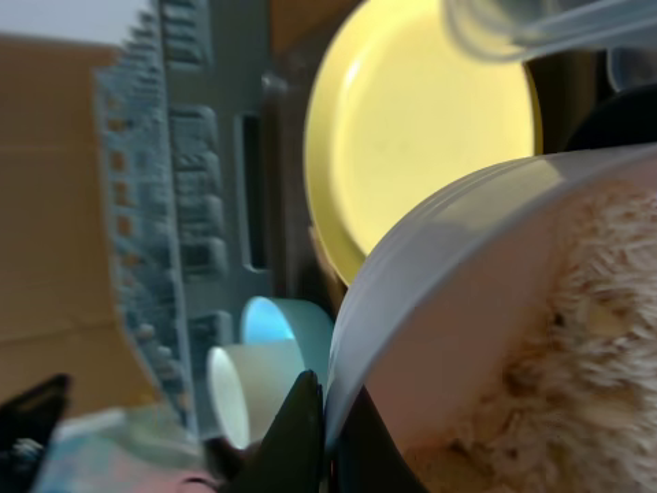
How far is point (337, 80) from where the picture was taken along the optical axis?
0.29 metres

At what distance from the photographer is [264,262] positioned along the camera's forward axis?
435 millimetres

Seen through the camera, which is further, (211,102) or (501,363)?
(211,102)

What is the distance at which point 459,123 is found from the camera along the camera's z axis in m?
0.23

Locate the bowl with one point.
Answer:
(464, 275)

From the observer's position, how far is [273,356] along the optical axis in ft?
1.12

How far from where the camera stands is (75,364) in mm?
984

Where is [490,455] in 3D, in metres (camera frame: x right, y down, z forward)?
(0.049, 0.063, 0.134)

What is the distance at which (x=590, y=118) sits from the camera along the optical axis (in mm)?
149

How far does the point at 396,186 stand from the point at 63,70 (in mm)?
923

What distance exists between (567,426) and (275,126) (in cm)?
34.2

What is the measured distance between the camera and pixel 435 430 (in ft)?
0.44

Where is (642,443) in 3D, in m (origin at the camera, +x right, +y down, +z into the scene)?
(0.088, 0.055, 0.125)

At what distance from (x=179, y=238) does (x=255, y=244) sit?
0.07 meters

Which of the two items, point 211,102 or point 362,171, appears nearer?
point 362,171

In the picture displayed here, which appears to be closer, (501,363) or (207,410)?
(501,363)

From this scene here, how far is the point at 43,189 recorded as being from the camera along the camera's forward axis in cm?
91.4
